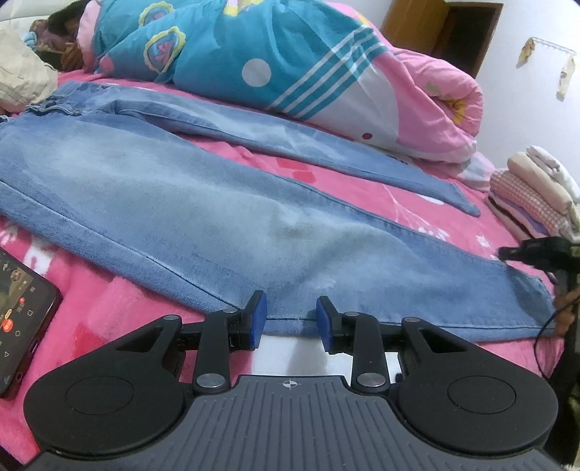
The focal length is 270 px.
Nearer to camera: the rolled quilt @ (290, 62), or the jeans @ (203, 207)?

jeans

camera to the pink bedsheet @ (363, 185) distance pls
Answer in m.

0.386

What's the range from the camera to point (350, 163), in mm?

441

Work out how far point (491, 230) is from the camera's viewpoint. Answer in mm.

473

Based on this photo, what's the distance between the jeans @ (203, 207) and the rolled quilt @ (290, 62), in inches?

16.0

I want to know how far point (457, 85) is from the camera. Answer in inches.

22.5

